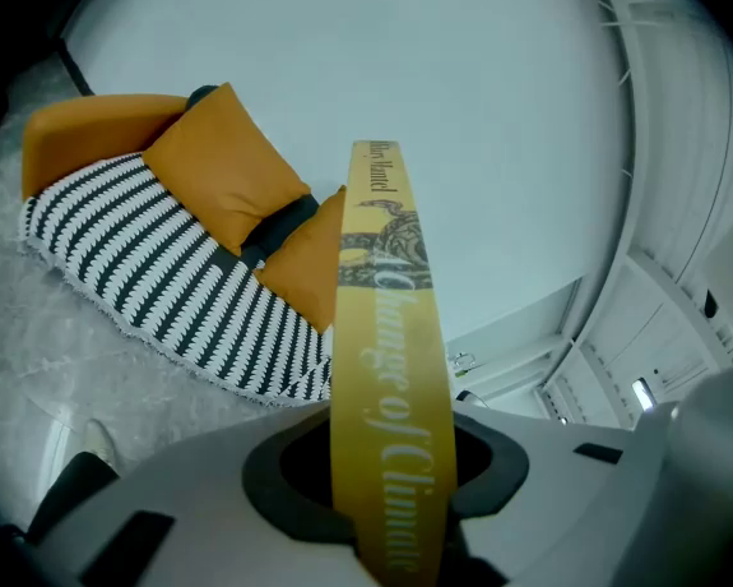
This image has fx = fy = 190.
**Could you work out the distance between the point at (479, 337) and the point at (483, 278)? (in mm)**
roughly 1309 millimetres

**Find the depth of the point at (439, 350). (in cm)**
roughly 7.9 centimetres

